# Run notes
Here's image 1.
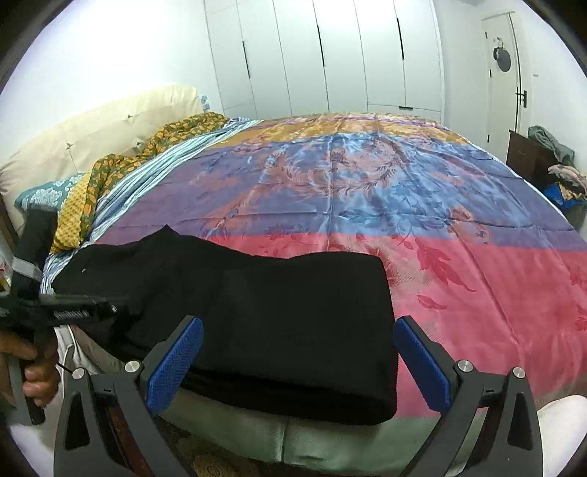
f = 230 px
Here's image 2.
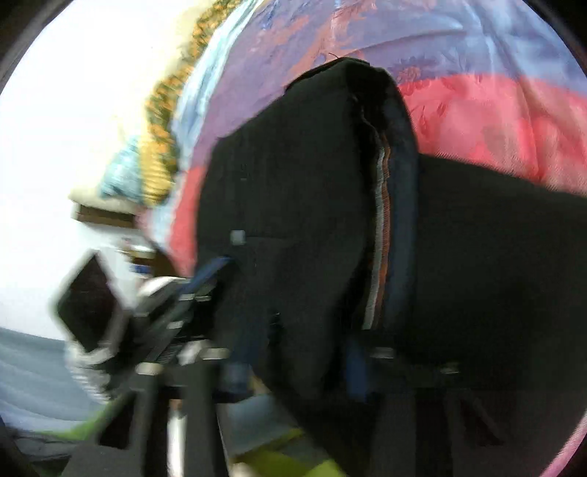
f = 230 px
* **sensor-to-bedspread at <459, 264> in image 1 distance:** 240 mm.
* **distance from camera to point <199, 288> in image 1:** 225 mm.
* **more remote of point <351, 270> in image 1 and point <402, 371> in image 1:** Point <351, 270> in image 1.
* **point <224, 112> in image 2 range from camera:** 355 mm.
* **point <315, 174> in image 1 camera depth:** 519 mm.
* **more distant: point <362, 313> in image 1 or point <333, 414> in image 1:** Point <362, 313> in image 1.
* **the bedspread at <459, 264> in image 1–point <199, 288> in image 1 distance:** 318 mm.
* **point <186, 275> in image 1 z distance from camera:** 249 mm.
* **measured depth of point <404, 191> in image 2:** 92 mm.
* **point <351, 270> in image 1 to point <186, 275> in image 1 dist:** 189 mm.
